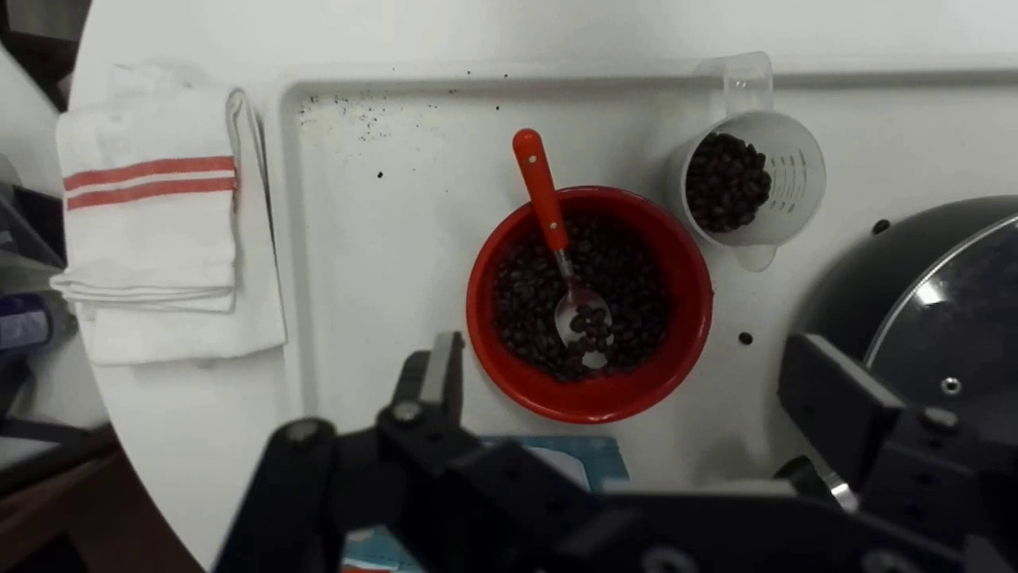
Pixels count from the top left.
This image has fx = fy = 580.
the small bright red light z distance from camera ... no small bright red light in this image
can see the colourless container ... yes
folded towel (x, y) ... (x=159, y=231)
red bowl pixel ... (x=588, y=407)
